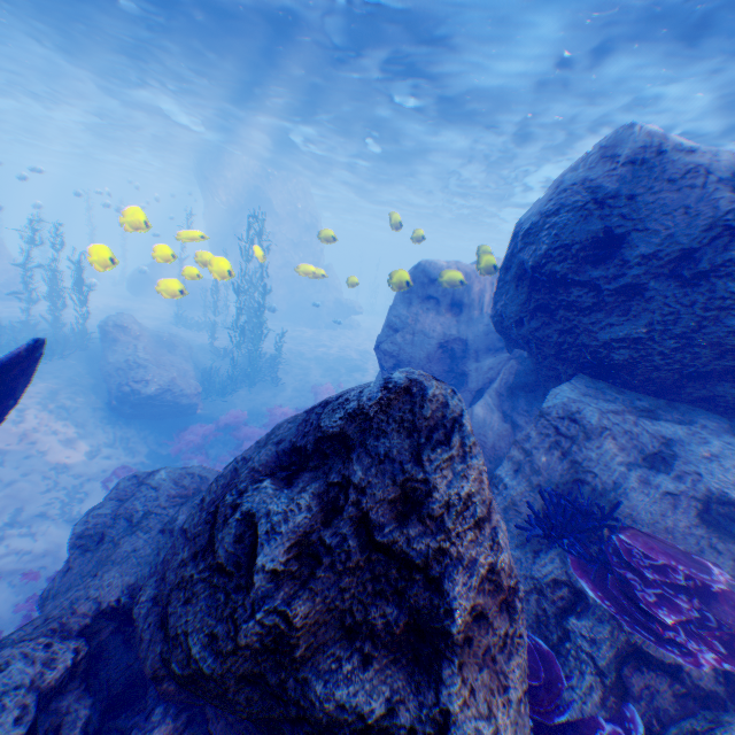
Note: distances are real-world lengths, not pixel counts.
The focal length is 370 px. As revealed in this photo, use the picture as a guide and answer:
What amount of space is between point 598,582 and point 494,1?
12.5 m

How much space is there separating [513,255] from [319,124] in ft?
57.3

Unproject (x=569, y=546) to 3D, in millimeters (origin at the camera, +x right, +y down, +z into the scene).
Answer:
(2194, 1944, 4000)

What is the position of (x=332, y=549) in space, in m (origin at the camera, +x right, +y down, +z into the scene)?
(-0.21, 1.09, 2.20)

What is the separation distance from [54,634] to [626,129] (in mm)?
8972

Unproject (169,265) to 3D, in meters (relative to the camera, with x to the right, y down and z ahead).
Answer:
(-16.87, -8.66, 31.30)

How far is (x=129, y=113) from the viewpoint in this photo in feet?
76.5

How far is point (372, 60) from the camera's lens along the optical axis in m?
12.6

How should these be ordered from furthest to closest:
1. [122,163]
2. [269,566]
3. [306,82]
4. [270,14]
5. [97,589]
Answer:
[122,163] → [306,82] → [270,14] → [97,589] → [269,566]

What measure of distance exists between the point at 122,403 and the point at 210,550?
14621 millimetres

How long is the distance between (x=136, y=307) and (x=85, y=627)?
99.1 ft

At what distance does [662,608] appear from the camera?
3.11 meters

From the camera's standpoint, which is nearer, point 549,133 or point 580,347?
point 580,347

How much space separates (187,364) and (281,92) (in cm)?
1330

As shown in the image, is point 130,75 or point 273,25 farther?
point 130,75

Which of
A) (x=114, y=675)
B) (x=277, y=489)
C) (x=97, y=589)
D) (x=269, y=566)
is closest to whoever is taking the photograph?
(x=269, y=566)

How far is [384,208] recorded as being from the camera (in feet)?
136

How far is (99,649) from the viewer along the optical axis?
3.47 m

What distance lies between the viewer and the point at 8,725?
2.54m

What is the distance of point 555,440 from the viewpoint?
16.7ft

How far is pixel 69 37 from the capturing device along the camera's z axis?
48.7 feet

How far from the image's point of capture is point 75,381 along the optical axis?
575 inches

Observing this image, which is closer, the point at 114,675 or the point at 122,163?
the point at 114,675
